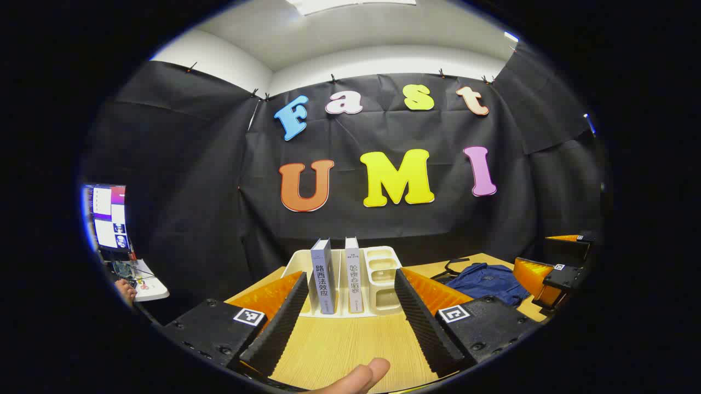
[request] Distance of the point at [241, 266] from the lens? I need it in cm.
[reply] 73.9
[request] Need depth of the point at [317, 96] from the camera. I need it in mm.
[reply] 922
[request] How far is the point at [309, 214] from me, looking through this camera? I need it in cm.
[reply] 81.8
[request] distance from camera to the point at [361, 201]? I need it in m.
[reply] 0.795
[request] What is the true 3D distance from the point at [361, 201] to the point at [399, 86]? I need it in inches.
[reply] 33.4
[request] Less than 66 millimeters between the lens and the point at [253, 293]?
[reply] nope
